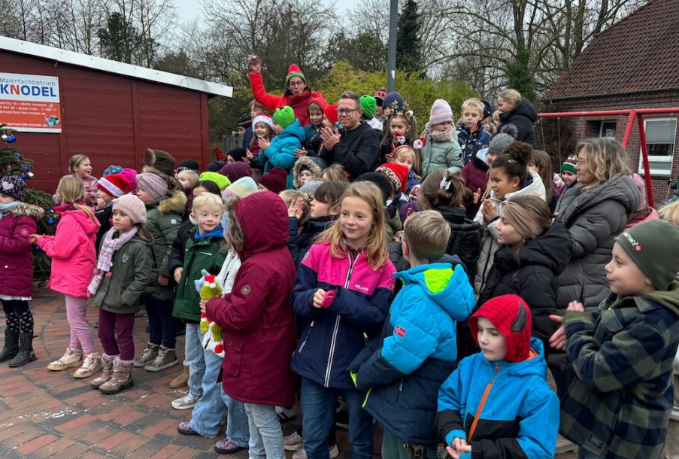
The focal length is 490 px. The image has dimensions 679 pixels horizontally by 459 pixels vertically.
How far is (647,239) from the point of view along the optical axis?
1964 mm

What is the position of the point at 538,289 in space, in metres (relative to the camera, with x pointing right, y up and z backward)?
(1.03, -0.31, -2.54)

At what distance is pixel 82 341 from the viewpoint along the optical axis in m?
4.87

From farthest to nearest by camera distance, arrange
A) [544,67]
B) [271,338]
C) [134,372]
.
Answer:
[544,67]
[134,372]
[271,338]

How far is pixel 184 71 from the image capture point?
26.8 m

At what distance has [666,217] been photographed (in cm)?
265

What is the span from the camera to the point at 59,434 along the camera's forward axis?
376 centimetres

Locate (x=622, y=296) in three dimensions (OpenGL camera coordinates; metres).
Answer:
(1.22, -0.29, -2.09)

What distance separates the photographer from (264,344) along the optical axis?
116 inches

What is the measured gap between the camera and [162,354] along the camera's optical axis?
503 centimetres

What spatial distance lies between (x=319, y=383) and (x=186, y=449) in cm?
144

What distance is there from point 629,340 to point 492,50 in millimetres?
26660

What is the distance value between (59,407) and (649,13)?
86.1 ft

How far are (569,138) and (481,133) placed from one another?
1532 centimetres

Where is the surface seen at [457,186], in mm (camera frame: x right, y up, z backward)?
(810, 291, -3371)

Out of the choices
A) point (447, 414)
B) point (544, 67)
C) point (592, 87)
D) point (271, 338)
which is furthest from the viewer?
point (544, 67)

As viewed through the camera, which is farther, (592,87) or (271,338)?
(592,87)

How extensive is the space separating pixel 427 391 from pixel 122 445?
2.44m

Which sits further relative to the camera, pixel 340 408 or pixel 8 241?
pixel 8 241

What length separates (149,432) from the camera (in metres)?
3.79

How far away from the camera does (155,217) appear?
503cm

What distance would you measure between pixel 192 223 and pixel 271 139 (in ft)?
6.74

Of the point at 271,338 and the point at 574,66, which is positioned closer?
the point at 271,338
